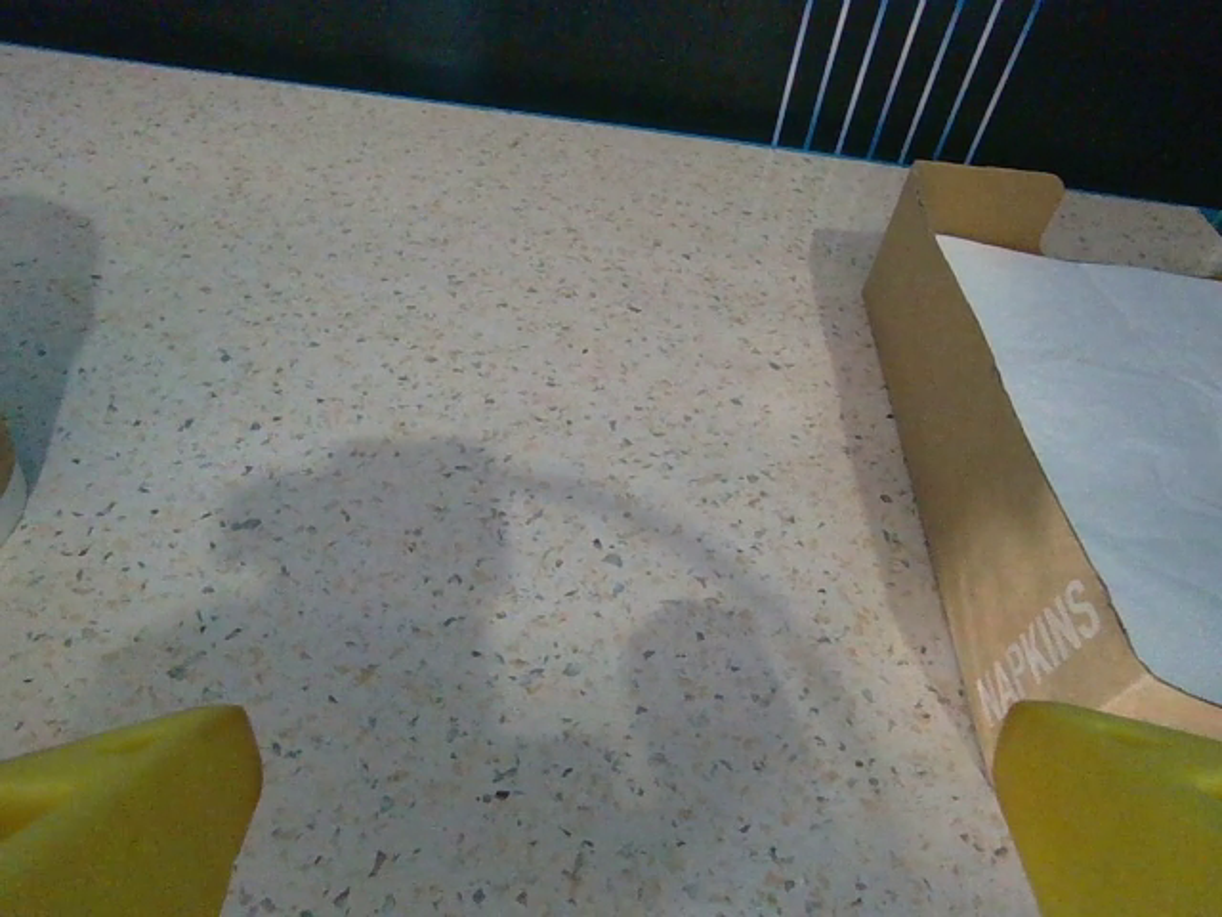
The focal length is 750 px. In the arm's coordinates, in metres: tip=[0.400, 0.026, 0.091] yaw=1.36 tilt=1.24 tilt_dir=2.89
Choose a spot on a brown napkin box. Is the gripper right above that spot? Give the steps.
Brown napkin box: at (984, 554)
Spot straight below the gripper: (580, 913)
Gap right in the image ≈ 0.099 m
Gap up in the image ≈ 0.077 m
Image right, in the arm's axes = (cos(yaw), sin(yaw)) = (cos(1.36), sin(1.36)) = (0.209, 0.978)
Image up, in the arm's axes = (-sin(yaw), cos(yaw)) = (-0.978, 0.209)
Move = gap right * image right + gap up * image up = 0.099 * (0.209, 0.978) + 0.077 * (-0.978, 0.209) = (-0.055, 0.113) m
New position = tip + move = (0.400, 0.026) + (-0.055, 0.113) = (0.345, 0.139) m
Distance to move = sqrt((-0.055)^2 + 0.113^2) = 0.126 m
Lined up (within 0.02 m)? 0.126 >= 0.02, so no
